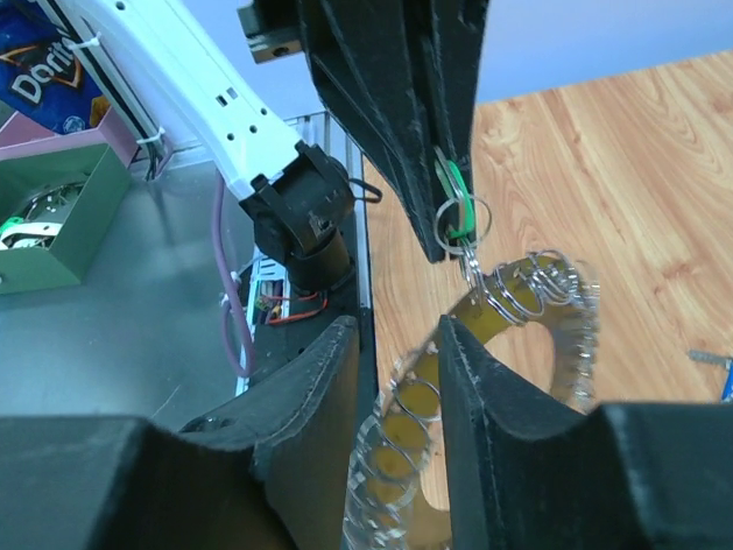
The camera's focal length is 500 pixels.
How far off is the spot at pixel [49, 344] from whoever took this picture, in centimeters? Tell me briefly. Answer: Roughly 56.1 centimetres.
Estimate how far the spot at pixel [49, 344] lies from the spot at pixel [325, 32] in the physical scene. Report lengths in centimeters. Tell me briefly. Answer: Roughly 54.6 centimetres in a straight line.
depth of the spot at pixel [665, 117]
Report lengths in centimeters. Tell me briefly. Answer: Maybe 56.0 centimetres.
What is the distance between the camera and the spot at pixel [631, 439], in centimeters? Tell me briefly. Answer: 3.2 centimetres or so.
